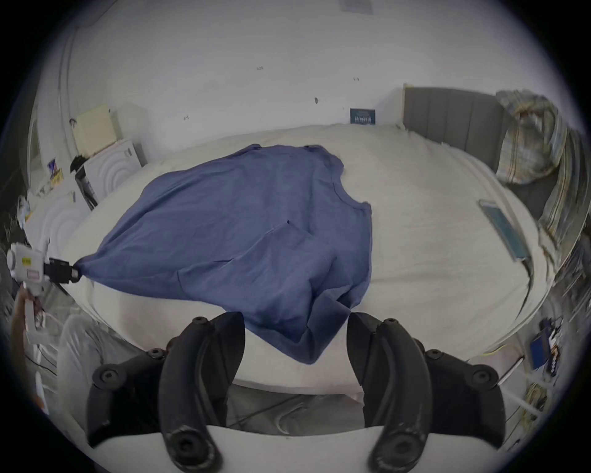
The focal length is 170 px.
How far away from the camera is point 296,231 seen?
0.724 feet

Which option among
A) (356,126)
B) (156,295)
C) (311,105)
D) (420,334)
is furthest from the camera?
(311,105)

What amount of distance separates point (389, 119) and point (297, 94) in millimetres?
639

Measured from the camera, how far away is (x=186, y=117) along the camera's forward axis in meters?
0.968

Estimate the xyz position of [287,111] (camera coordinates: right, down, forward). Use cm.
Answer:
(-5.5, -82.4, 96.6)

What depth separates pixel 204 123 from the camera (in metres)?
1.013

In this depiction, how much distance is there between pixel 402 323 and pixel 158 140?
6.095ft

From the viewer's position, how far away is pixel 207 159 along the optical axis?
58.8 cm

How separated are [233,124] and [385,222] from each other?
124.9 cm

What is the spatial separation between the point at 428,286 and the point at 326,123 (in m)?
1.178

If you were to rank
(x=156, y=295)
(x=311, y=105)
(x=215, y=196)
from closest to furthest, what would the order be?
1. (x=156, y=295)
2. (x=215, y=196)
3. (x=311, y=105)

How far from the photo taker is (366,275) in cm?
17.4

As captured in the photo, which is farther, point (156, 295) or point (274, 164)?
point (274, 164)

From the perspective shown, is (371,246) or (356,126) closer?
(371,246)

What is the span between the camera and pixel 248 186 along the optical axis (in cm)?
33.5

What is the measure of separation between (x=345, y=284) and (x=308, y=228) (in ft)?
0.283

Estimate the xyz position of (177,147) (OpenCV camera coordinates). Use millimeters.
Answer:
(-989, -746, 1135)

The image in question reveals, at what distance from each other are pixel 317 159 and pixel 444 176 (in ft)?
1.063

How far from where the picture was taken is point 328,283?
18.4cm

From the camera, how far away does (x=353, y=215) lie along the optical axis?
23.8 centimetres

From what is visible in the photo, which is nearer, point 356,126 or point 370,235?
point 370,235

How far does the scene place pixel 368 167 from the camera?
367 millimetres

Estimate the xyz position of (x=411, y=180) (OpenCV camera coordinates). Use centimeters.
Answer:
(24.4, -11.8, 30.6)
